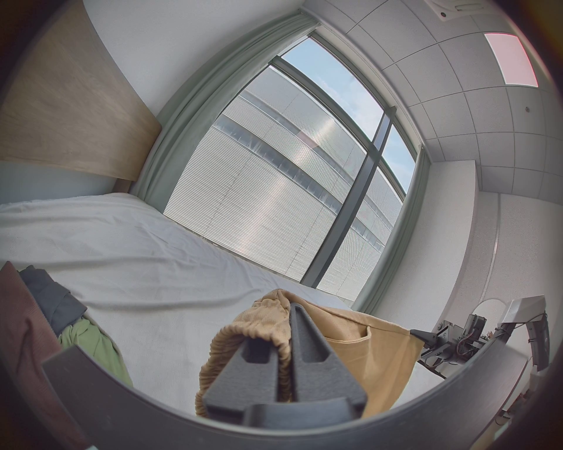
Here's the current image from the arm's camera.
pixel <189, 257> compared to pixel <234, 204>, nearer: pixel <189, 257>
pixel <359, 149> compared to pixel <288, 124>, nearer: pixel <288, 124>
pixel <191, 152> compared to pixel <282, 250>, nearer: pixel <191, 152>
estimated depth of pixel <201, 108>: 75 cm
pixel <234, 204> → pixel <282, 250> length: 57 cm
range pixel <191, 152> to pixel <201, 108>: 30 cm
